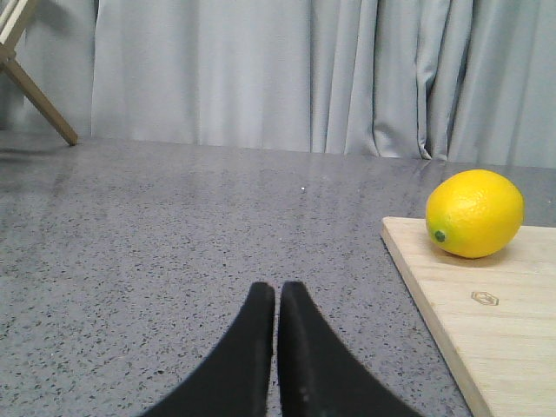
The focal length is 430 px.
What's the depth to the spot at (41,270)? Round it. Answer: 13 in
What depth does the camera see the spot at (153,353) at? Round it. Answer: 10 in
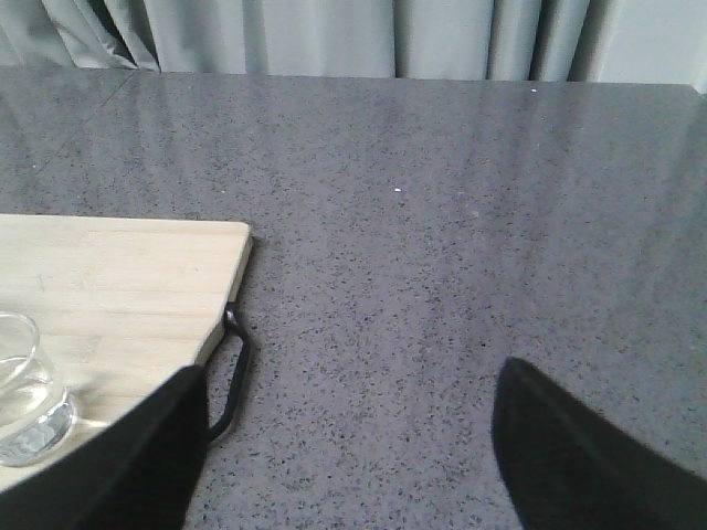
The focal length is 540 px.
What's the depth to the spot at (561,140)? Round it. Answer: 22 in
What depth does the camera see the spot at (45,22) at? Round it. Answer: 26 in
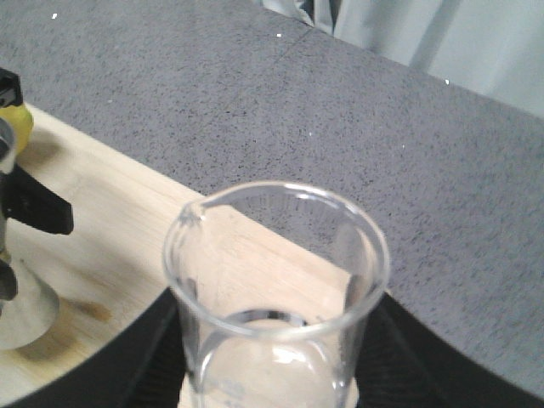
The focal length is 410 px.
What's the depth to the spot at (407,82)? Round it. Answer: 20 in
What depth does the camera see the spot at (263,308) at? Round it. Answer: 5 in
